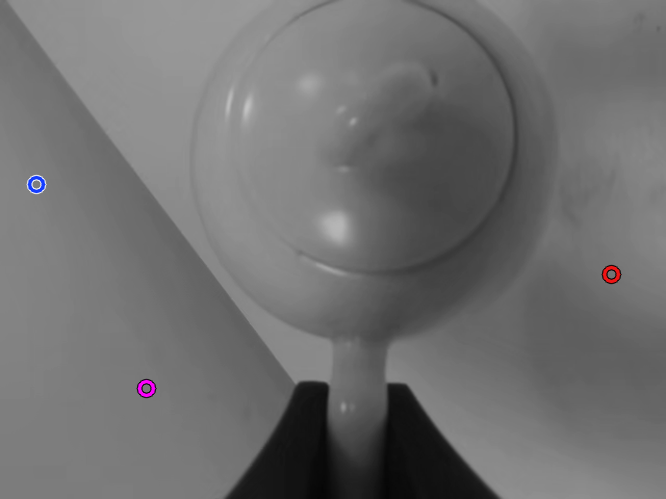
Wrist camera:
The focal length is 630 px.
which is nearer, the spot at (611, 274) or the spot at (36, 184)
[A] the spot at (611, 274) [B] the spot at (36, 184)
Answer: [A]
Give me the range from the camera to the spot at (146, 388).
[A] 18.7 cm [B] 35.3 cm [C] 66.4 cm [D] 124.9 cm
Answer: [B]
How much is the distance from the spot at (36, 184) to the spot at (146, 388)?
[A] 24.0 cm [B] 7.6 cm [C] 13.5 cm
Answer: [C]
